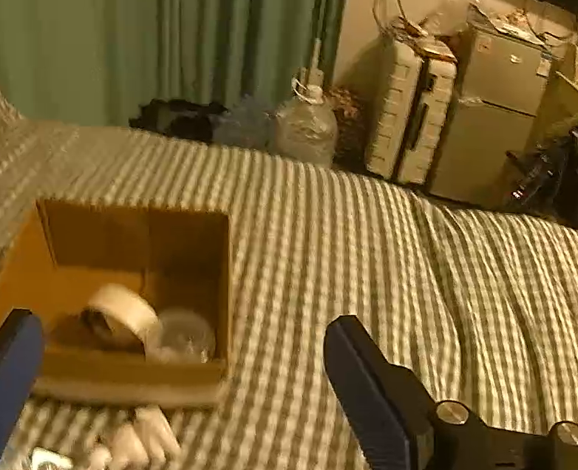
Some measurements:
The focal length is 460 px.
depth of point (314,186)
a) 132 millimeters
b) 224 millimeters
c) 644 millimeters
d) 380 millimeters
c
which one is more distant point (516,80) or point (367,297)
a) point (516,80)
b) point (367,297)
a
What is the depth value of point (86,136)?
a) 386 millimeters
b) 686 millimeters
b
Give the depth of point (334,240) relative to the camera.
a) 559 millimeters
b) 355 millimeters
a
In this photo, does point (465,1) lie less than 690 millimeters from the point the shot was taken from?
a) Yes
b) No
b
If I'm looking through this camera, how far away is point (69,159)?
a) 1176 millimeters
b) 336 millimeters
c) 628 millimeters
d) 179 millimeters
c
If I drew a straight line from point (314,186) to point (367,297), how long would it be?
a) 117 millimeters
b) 208 millimeters
c) 66 millimeters
d) 37 millimeters
b
